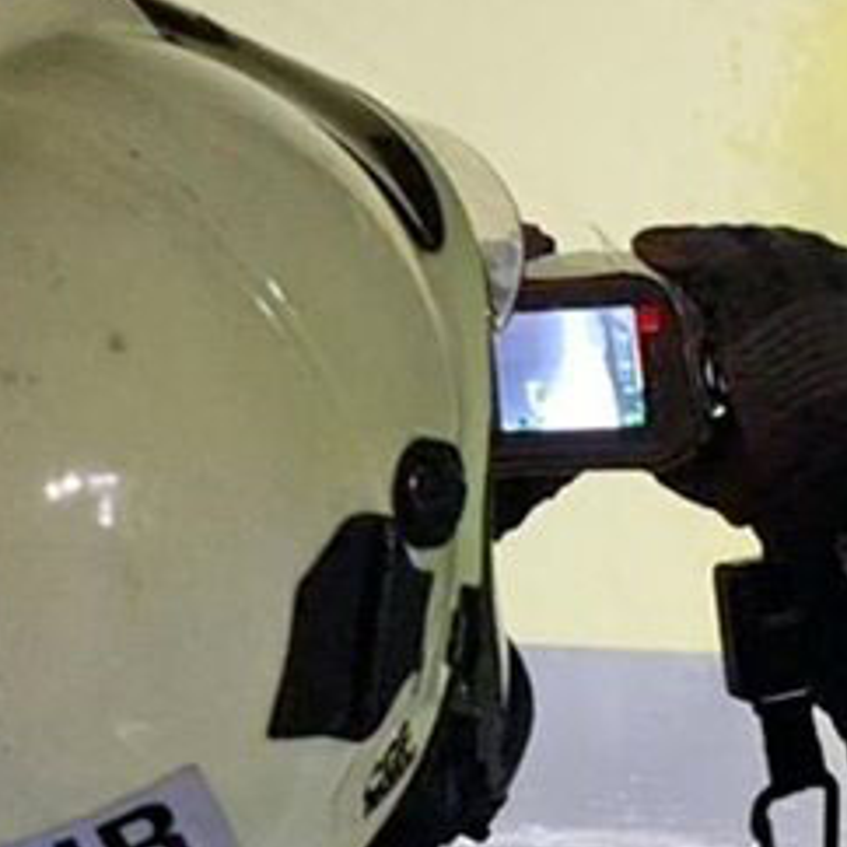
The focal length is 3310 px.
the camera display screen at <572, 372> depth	1.31m
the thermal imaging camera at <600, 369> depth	1.31m
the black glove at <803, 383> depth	1.34m
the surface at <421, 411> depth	1.14m
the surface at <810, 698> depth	1.35m
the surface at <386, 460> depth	1.12m
